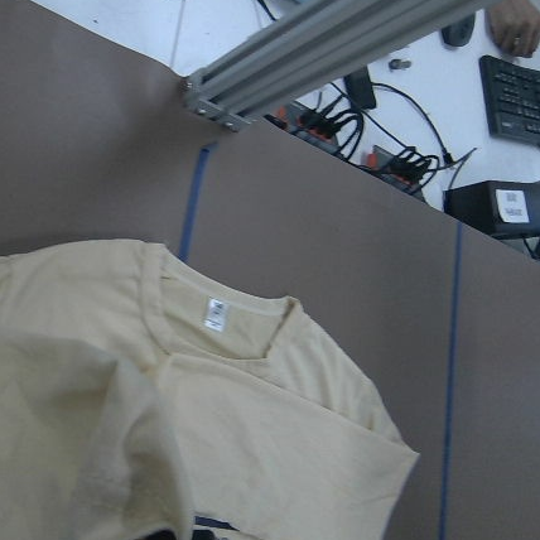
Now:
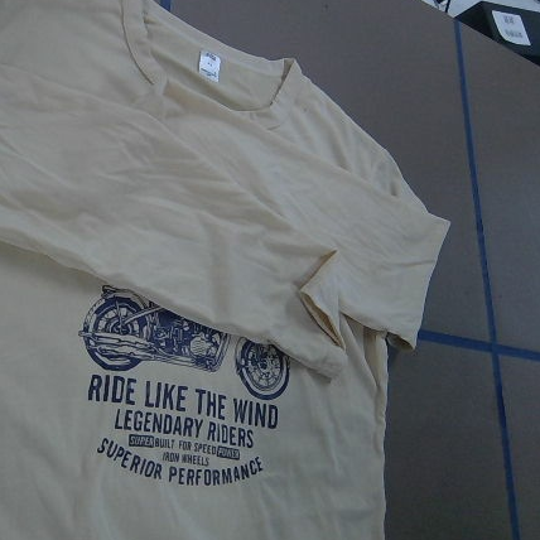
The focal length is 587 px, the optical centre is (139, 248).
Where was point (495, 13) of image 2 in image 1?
[498, 191]
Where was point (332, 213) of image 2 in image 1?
[310, 456]
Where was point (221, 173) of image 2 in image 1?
[212, 432]
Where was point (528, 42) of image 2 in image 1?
[526, 219]
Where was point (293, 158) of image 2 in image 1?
[281, 403]
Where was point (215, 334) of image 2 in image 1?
out of view
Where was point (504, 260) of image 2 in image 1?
[463, 475]
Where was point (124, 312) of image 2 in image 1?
out of view
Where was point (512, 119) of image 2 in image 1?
[496, 323]
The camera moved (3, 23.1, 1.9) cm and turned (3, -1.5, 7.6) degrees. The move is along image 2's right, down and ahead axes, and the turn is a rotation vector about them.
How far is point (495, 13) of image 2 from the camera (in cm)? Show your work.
In image 1: (498, 191)
Lens distortion: small
With the camera's turn undone = (498, 191) rotated by (-3, 1.5, -7.6) degrees = (508, 173)
Parallax in y = 173 - 13 = 160 px
Pixels from centre = 173 - 248 = -75 px
Depth = (focal length * move down - pixels from centre * move ahead) / parallax = (587 * 23.1 - (-75) * 1.9) / 160 = (13559.7 - (-142.5)) / 160 = 13702.2 / 160 = 85.6 cm
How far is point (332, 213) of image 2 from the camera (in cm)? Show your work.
In image 1: (310, 456)
Lens distortion: small
With the camera's turn undone = (310, 456) rotated by (-3, 1.5, -7.6) degrees = (359, 467)
Parallax in y = 467 - 213 = 254 px
Pixels from centre = 467 - 248 = 219 px
Depth = (focal length * move down - pixels from centre * move ahead) / parallax = (587 * 23.1 - 219 * 1.9) / 254 = (13559.7 - 416.1) / 254 = 13143.6 / 254 = 51.7 cm
